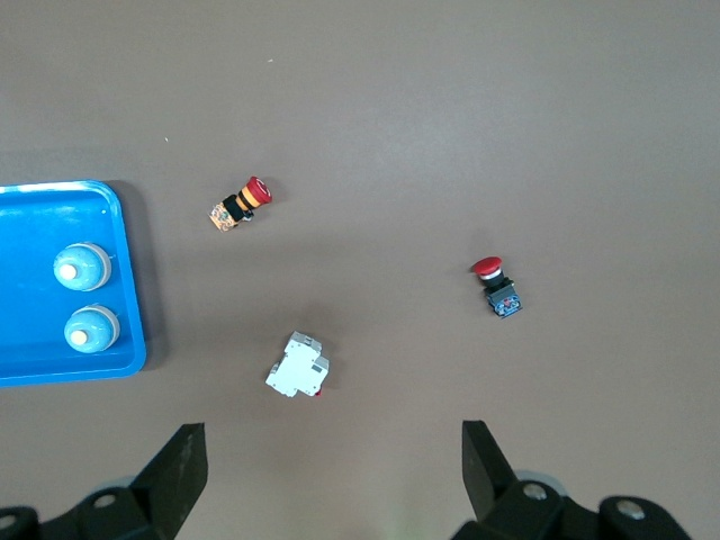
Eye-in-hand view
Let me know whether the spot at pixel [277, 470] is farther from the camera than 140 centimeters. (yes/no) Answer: no
